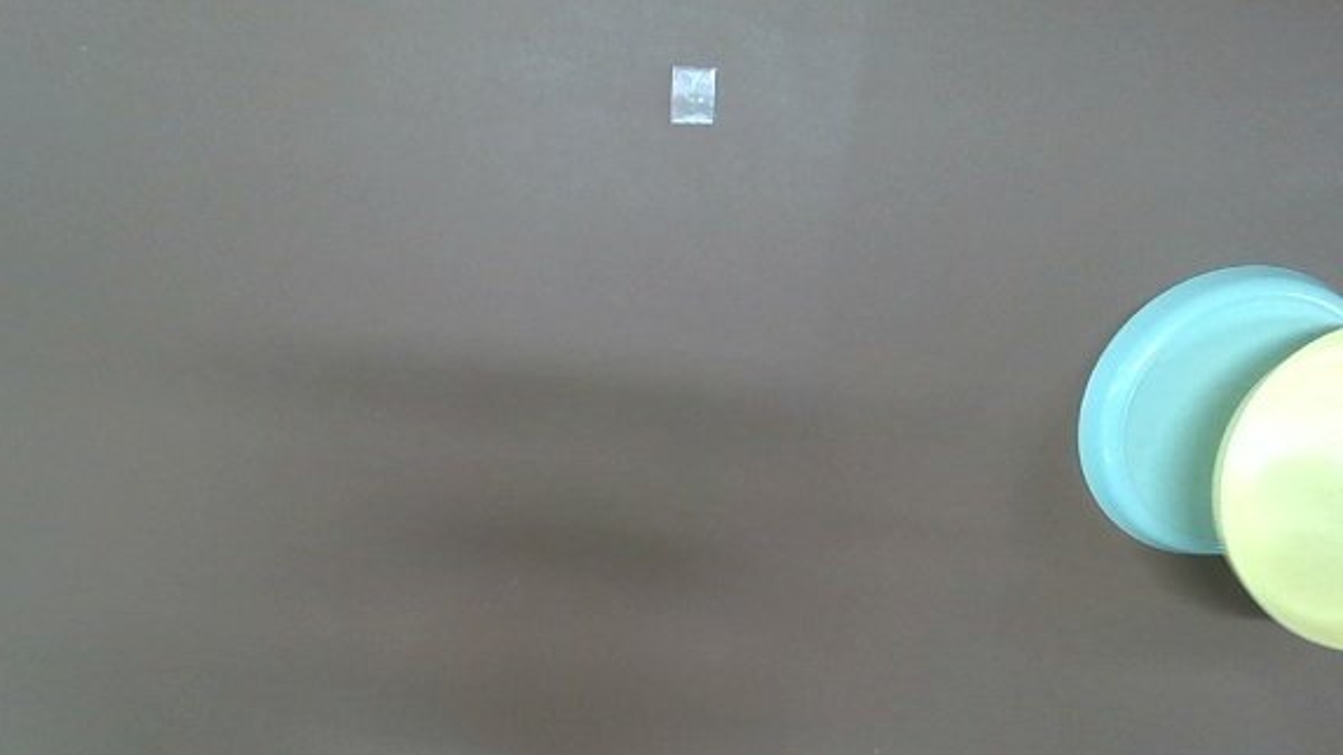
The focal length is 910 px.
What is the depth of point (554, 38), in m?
0.495
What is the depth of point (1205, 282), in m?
0.520
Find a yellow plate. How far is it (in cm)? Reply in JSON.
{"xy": [1297, 493], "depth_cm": 49.1}
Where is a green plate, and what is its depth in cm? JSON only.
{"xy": [1156, 411], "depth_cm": 52.6}
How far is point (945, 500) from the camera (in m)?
0.567
